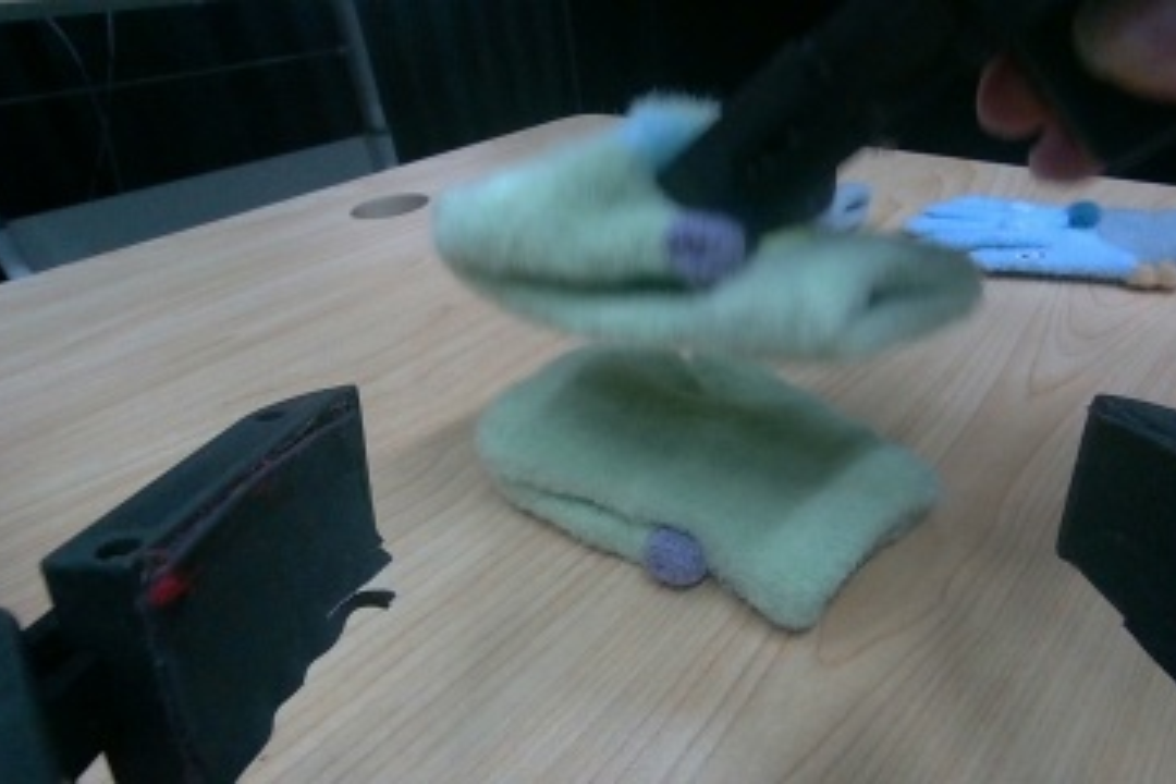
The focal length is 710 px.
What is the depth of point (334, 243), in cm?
40.6
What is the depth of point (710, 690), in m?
0.147
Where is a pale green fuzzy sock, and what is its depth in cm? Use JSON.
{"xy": [641, 442], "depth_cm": 18.8}
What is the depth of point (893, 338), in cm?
14.0
